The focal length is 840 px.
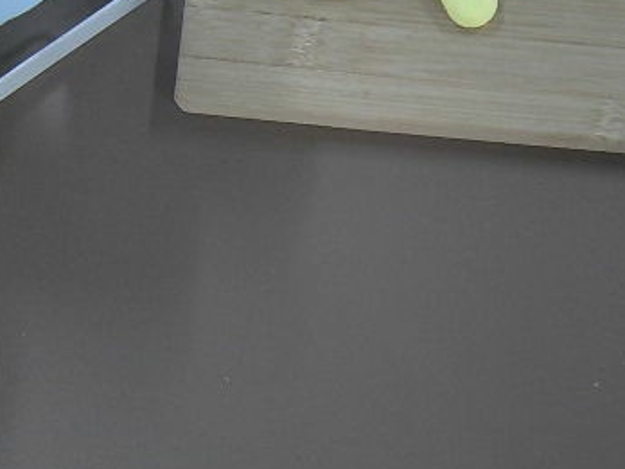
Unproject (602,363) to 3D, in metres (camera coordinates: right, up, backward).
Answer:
(0.125, -0.056, -0.352)

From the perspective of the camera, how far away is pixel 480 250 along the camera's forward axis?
36.1cm

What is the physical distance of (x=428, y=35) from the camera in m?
0.36

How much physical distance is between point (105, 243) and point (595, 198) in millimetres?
215

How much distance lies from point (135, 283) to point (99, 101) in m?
0.08

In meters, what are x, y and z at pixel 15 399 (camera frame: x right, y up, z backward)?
(-0.127, -0.071, -0.362)

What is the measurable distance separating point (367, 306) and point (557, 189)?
0.10m

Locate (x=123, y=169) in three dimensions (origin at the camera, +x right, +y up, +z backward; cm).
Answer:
(-8.3, 2.8, -37.3)

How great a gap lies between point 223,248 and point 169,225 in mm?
26

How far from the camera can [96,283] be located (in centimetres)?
36.7

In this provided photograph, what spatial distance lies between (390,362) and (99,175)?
15.1cm

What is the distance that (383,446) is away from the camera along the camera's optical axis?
35.2 cm

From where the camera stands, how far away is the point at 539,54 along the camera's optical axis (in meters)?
0.36

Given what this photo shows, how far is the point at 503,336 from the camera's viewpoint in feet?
1.17

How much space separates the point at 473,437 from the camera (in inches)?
13.82

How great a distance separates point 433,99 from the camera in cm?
35.7

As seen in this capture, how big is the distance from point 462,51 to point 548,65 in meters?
0.04

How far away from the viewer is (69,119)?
37.7 centimetres
